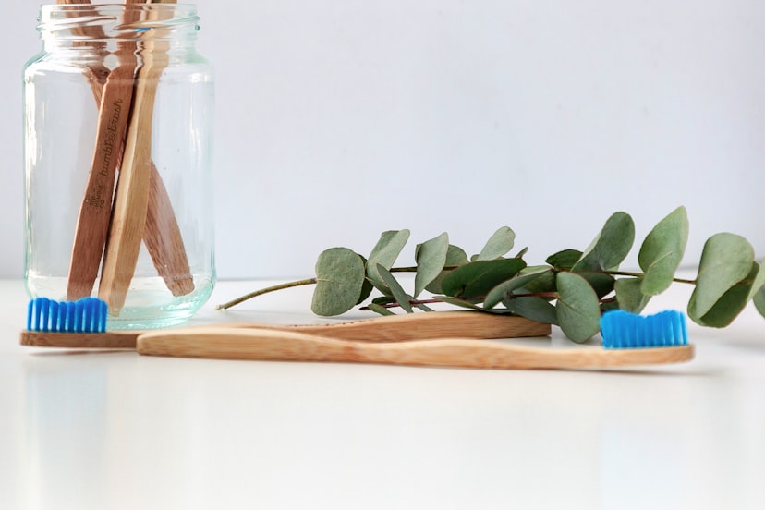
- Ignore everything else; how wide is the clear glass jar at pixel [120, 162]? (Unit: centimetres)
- 7.2 cm.
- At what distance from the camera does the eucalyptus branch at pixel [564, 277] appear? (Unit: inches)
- 21.7 in.
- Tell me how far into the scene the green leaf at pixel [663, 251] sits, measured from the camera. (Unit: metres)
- 0.550 m.
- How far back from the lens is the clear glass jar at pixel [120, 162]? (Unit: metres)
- 0.586 m.
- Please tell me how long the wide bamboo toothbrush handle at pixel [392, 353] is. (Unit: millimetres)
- 193 mm.
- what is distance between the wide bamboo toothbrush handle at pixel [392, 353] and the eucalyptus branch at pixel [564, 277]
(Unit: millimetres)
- 72 mm.
